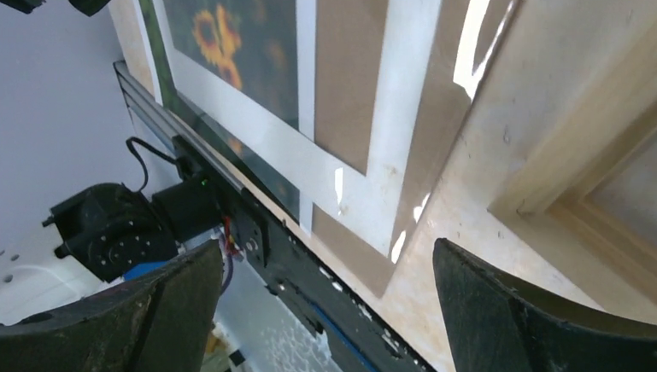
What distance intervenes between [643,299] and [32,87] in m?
0.677

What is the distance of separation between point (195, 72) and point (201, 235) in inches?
8.05

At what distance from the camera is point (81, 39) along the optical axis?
528mm

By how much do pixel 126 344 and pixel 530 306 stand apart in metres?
0.088

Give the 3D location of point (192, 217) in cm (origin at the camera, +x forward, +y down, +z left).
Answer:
(39.3, 3.3, 14.4)

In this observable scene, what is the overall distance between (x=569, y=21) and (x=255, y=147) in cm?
24.1

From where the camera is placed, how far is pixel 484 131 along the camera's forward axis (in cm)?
14.6

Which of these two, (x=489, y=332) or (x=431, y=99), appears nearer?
(x=489, y=332)

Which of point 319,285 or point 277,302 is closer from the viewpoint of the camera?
point 319,285

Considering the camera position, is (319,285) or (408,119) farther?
(319,285)

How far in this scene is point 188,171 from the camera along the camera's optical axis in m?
0.462

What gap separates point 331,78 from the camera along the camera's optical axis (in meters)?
0.202

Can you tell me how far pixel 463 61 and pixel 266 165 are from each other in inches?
7.86

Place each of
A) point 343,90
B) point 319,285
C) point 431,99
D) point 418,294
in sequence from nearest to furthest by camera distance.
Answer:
point 431,99 < point 343,90 < point 418,294 < point 319,285

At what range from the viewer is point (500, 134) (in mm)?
141

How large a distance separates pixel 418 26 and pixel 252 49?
137mm

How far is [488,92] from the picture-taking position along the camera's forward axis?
0.453 feet

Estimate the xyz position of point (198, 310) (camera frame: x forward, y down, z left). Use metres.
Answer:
(0.119, 0.040, 0.042)

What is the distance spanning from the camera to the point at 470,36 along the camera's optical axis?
13.5 centimetres

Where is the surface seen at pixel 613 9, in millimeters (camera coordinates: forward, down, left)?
(100, -49, -79)

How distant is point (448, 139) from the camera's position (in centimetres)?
16.0

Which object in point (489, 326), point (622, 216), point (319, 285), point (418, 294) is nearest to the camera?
point (489, 326)

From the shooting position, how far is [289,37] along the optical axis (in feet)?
0.707
